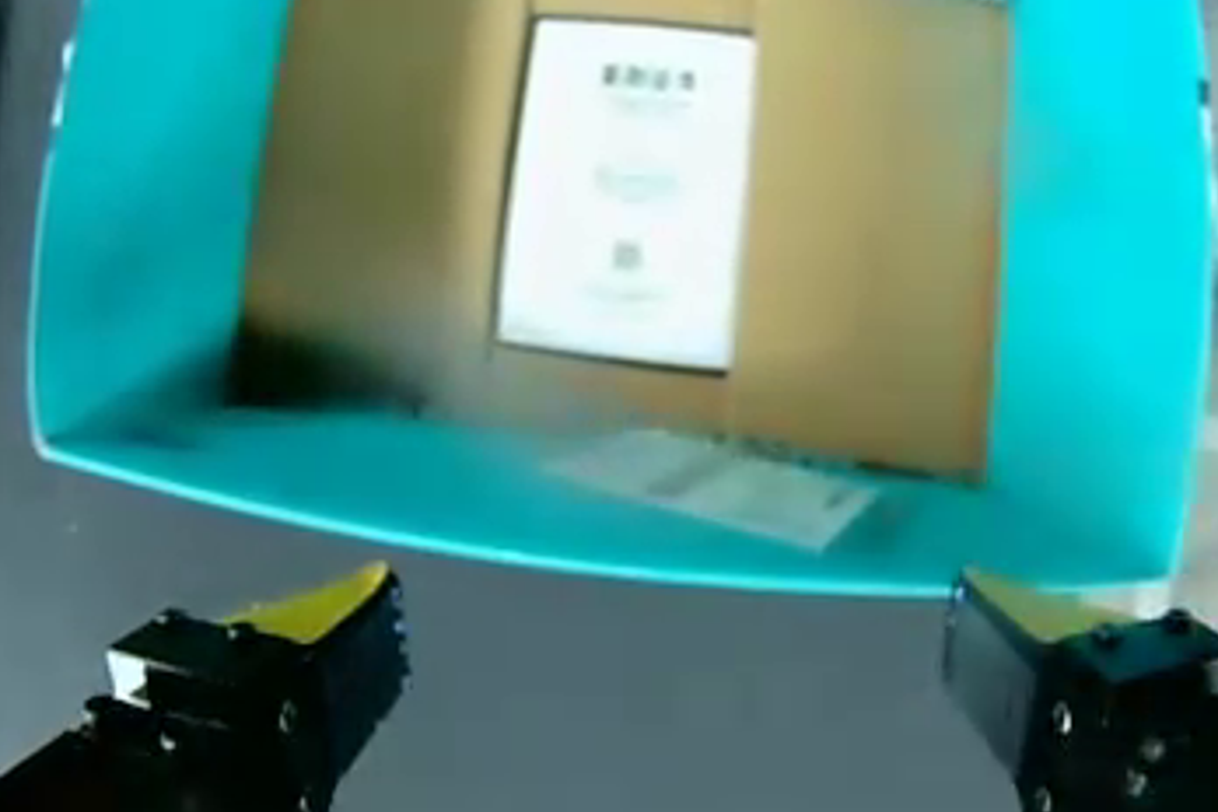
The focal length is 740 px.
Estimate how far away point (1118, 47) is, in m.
0.24
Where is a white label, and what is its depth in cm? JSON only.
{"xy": [628, 187], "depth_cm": 34.3}
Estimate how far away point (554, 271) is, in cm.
34.2
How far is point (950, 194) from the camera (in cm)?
34.1
